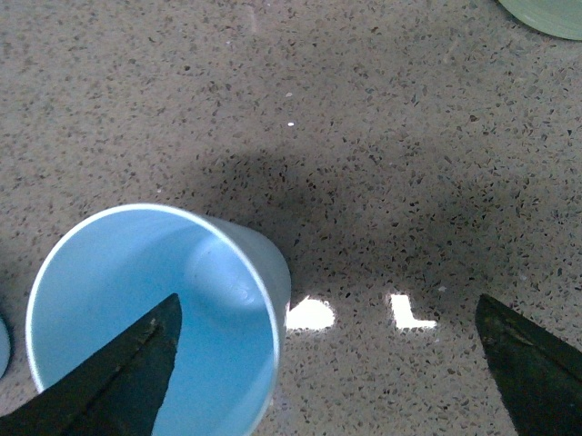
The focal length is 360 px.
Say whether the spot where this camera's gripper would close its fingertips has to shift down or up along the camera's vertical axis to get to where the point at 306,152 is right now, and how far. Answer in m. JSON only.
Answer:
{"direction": "up", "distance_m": 0.056}

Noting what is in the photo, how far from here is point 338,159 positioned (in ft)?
0.567

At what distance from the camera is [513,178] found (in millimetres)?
162

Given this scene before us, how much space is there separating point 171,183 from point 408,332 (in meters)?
0.138

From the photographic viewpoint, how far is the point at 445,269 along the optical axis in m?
0.167

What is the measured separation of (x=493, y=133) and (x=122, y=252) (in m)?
0.164

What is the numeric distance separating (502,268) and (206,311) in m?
0.142

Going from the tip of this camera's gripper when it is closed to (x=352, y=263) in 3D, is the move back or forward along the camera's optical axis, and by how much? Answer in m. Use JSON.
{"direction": "forward", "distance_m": 0.072}

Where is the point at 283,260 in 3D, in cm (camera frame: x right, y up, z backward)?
(-0.4, -1.8, -16.9)

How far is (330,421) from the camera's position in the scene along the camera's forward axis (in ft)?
0.578

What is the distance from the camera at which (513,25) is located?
16.0cm

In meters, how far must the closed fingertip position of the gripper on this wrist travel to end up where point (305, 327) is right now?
0.082

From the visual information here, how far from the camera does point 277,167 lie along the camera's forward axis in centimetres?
17.7

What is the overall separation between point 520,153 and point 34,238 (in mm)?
251

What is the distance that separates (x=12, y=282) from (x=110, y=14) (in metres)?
0.156

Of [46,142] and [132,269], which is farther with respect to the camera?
[46,142]

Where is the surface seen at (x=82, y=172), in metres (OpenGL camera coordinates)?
(-0.113, 0.027, -0.193)

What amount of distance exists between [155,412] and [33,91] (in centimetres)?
19.5

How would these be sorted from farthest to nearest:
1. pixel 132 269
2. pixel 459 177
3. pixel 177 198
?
pixel 177 198 → pixel 459 177 → pixel 132 269

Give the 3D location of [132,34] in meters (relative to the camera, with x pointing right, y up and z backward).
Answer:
(-0.083, 0.099, -0.188)

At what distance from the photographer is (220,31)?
0.181 metres

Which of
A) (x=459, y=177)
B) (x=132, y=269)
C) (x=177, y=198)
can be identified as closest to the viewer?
(x=132, y=269)

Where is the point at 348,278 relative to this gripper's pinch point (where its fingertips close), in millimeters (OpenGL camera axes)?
(19, -4, -73)

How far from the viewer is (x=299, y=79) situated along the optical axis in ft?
0.574

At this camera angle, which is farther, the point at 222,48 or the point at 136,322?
the point at 222,48

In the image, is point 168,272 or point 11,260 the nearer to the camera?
point 168,272

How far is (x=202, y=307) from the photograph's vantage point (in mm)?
182
